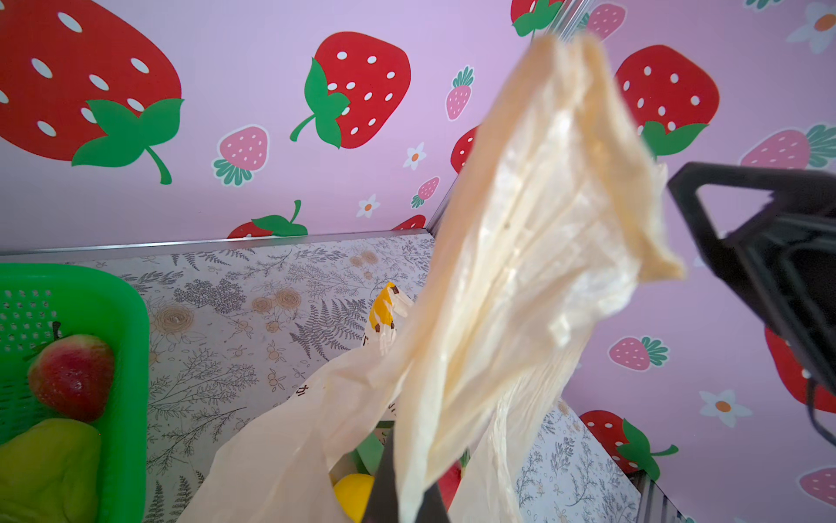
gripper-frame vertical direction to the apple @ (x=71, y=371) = Down.
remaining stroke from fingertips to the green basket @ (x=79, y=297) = 17.7 centimeters.
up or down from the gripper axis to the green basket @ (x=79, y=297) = Down.
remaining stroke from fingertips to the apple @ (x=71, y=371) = 13.4 centimeters.
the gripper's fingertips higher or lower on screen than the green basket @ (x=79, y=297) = Lower.
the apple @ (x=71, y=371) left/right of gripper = Left.
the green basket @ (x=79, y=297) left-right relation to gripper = Left.
